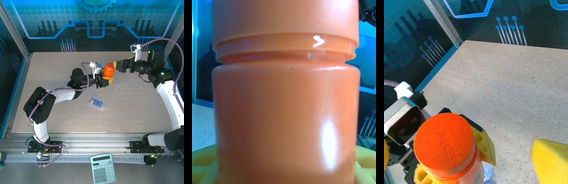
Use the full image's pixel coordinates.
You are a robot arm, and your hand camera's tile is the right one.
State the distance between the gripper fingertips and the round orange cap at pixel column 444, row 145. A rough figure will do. about 3 cm
